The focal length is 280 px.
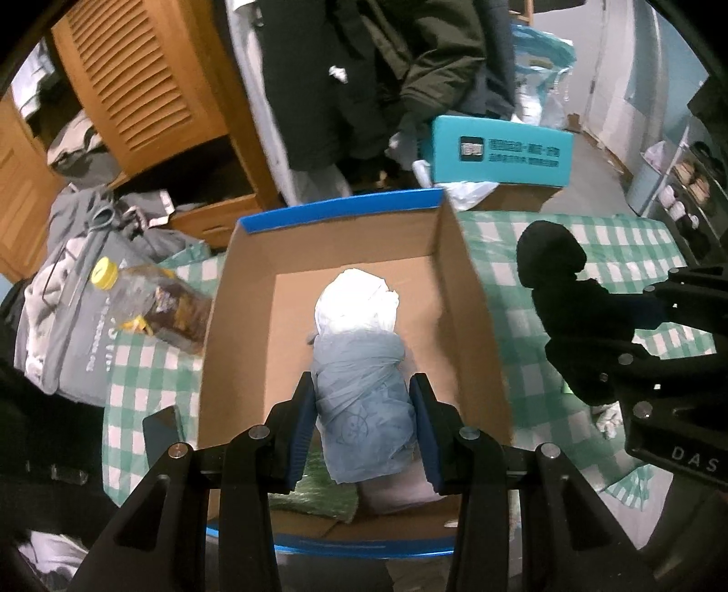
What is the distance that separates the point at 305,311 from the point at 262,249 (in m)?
0.093

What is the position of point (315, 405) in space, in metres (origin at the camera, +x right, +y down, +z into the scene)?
(-0.018, 0.039, 0.104)

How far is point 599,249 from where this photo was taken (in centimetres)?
33.0

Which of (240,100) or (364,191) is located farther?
(364,191)

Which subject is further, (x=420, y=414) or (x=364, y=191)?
(x=364, y=191)

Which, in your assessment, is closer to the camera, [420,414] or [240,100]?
[420,414]

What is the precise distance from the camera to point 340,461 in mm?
91

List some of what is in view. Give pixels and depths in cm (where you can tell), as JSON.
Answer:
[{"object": "open cardboard box", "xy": [473, 319], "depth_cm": 21.7}, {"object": "yellow cap", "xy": [104, 275]}, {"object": "dark flat phone-like slab", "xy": [164, 433], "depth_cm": 27.5}, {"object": "teal carton", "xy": [496, 153], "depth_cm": 43.6}, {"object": "louvred wooden cabinet", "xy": [137, 78]}]

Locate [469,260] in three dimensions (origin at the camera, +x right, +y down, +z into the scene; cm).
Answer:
(8.6, -3.7, 20.9)

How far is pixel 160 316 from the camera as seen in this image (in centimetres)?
22.6

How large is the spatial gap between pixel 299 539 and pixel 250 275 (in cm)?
26.3

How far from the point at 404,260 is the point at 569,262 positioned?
25.3 cm

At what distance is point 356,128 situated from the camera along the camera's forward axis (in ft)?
1.536

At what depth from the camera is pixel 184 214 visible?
71.7cm

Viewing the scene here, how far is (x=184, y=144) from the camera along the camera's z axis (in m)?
0.501

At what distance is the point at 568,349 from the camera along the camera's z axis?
0.325ft

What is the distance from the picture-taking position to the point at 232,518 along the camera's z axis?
43mm

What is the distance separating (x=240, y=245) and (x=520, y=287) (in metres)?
0.338
